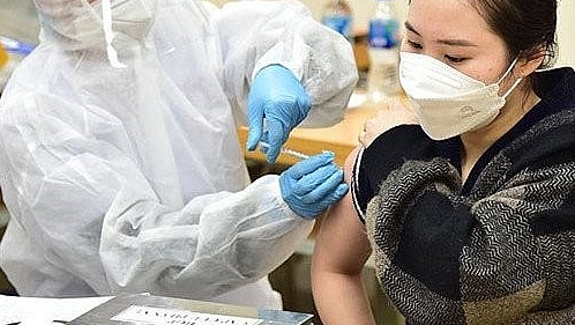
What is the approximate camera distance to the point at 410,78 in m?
1.61

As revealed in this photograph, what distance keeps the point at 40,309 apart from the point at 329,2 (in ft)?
8.02

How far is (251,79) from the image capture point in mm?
2161

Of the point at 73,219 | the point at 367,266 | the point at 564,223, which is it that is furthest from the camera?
the point at 367,266

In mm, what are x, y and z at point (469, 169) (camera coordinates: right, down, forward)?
(250, 10, 1660)

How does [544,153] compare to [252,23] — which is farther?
[252,23]

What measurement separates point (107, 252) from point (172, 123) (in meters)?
0.29

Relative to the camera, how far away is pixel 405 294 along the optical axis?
1.52m

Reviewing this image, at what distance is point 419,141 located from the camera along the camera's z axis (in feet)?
5.55

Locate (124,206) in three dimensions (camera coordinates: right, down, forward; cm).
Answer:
(-26, 7, 193)

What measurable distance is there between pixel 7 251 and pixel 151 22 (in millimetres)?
490

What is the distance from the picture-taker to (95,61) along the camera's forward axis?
2047mm

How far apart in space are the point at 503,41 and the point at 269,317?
0.48 m

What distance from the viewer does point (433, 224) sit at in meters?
1.49

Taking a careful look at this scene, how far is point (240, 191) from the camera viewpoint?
6.67ft

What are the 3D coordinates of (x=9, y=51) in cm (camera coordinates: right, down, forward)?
(-70, -28, 308)

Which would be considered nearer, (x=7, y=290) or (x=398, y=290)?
(x=398, y=290)

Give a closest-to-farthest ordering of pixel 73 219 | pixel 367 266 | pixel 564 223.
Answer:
1. pixel 564 223
2. pixel 73 219
3. pixel 367 266

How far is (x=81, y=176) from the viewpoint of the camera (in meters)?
1.95

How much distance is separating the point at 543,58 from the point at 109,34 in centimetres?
74

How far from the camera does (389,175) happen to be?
1.58m

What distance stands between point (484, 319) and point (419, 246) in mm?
120
